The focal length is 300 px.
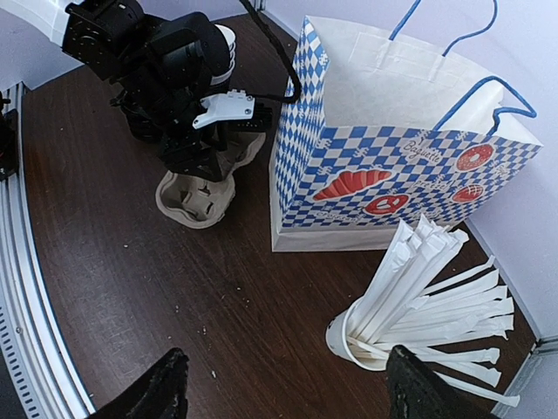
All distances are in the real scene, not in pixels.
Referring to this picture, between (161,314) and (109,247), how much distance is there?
0.432ft

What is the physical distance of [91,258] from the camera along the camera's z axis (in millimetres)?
379

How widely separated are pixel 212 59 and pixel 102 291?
13.55 inches

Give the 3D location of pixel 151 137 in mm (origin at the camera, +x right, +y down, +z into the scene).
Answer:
(-226, -120, 463)

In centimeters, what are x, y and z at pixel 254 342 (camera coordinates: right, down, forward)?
(-3.9, 18.2, 37.0)

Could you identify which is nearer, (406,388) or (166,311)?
(406,388)

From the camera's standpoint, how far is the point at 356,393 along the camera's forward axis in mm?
355

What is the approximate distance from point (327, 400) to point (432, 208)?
293 mm

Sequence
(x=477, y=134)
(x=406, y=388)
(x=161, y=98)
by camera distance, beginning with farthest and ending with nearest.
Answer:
(x=161, y=98) → (x=477, y=134) → (x=406, y=388)

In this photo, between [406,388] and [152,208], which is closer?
[406,388]

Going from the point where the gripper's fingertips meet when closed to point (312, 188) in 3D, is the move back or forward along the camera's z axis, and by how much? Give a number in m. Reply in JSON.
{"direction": "forward", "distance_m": 0.177}

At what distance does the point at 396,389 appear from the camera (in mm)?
82

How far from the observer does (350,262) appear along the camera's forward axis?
1.454 ft

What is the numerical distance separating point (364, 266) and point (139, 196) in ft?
1.22

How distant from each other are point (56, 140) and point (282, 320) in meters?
0.54

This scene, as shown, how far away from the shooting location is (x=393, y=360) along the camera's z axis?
0.286 ft

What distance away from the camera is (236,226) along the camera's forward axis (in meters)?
0.44

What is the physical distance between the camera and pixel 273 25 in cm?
72.0

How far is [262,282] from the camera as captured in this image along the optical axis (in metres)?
0.41

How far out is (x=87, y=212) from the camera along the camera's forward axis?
0.41m

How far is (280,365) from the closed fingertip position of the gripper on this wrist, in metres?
0.31

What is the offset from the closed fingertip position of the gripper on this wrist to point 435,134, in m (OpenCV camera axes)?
(0.123, -0.114, 0.124)

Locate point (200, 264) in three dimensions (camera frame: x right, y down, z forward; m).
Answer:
(-0.119, 0.082, 0.406)

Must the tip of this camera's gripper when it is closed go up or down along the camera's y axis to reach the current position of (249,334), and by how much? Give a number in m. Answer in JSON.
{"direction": "down", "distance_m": 0.117}

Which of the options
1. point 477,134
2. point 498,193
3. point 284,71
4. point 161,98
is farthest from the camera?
point 284,71

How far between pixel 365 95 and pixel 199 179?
0.26 m
